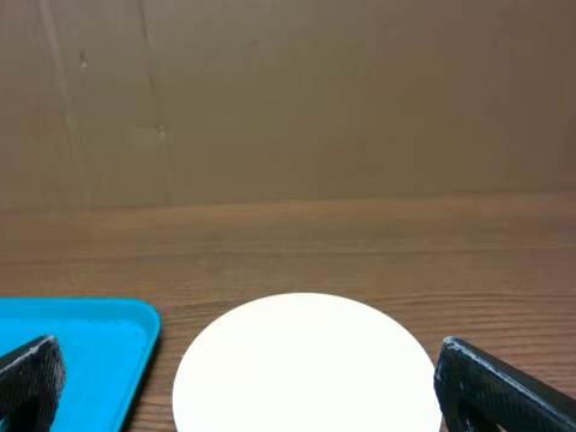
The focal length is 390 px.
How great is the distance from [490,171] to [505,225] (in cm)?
10.2

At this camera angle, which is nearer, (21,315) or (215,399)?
(215,399)

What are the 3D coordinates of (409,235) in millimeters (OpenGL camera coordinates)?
(150, -25, -505)

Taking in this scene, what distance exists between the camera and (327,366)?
313 millimetres

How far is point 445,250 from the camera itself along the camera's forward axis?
474 millimetres

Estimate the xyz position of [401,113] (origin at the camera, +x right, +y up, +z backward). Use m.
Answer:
(0.155, 0.142, -0.555)

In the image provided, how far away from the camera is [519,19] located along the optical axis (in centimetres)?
50.5

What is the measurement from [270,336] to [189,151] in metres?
0.342

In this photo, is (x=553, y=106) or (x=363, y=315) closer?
(x=363, y=315)

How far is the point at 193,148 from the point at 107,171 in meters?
0.147

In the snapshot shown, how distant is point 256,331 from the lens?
1.104ft

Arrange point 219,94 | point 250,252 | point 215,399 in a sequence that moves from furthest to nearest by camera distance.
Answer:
point 219,94, point 250,252, point 215,399

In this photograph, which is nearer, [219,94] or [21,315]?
[21,315]

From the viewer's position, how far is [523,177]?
1.946ft

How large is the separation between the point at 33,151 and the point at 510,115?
2.303 feet

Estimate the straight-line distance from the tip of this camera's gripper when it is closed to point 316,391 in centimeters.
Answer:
22.3

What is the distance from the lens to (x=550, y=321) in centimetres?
36.5

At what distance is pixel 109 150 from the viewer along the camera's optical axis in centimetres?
57.6

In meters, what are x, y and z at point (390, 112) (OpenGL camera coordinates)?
(0.140, 0.144, -0.554)

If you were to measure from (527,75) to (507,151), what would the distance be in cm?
10.2

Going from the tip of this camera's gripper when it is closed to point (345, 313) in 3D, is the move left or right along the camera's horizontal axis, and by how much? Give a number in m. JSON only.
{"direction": "right", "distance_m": 0.058}

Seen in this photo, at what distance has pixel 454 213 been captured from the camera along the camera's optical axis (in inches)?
21.99

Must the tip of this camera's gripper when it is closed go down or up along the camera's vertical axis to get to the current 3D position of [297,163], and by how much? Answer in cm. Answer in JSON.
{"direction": "up", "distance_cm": 11.2}

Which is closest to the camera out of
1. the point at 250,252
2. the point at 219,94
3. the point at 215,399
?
the point at 215,399

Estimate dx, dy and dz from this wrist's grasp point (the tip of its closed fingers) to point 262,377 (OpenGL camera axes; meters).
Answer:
(-0.010, -0.091, -0.209)

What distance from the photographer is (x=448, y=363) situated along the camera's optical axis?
0.307 feet

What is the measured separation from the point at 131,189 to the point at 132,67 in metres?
0.185
